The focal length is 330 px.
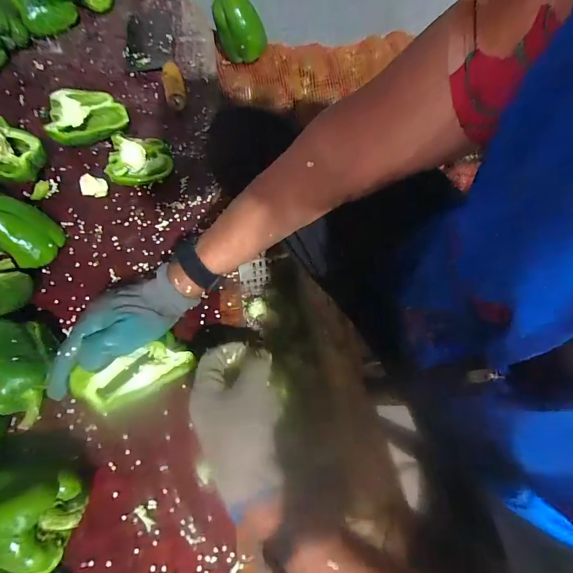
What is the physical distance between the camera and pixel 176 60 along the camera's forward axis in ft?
1.84

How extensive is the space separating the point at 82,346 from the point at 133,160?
0.28 metres

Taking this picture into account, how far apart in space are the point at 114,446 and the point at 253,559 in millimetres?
183

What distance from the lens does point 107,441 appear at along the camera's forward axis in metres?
0.35

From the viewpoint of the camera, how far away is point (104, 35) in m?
0.56

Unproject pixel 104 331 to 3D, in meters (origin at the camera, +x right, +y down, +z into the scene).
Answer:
(-0.172, 0.043, 0.308)

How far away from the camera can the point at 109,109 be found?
48.2cm

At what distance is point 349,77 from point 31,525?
83.7cm

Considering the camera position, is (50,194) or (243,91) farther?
(243,91)

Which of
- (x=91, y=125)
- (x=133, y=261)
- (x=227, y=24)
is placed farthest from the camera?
(x=227, y=24)

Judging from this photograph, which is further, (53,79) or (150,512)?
(53,79)

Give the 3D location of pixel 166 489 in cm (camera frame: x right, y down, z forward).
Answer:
(-12.5, 21.1, 33.6)

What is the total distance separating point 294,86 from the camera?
0.67 metres

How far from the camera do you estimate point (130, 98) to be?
53.1cm

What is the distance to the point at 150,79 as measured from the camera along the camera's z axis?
54.7 cm

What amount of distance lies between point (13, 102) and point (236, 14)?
401 millimetres

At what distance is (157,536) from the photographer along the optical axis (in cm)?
31.8

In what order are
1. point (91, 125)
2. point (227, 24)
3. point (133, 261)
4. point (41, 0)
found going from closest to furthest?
1. point (133, 261)
2. point (91, 125)
3. point (41, 0)
4. point (227, 24)

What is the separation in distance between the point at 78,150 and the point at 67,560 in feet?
1.65

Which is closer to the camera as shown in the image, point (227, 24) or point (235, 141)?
point (235, 141)

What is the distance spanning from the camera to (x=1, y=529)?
0.26 m

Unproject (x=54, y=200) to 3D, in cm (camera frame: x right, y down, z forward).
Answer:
(-32.2, -11.8, 45.7)

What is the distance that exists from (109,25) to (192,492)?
727 mm
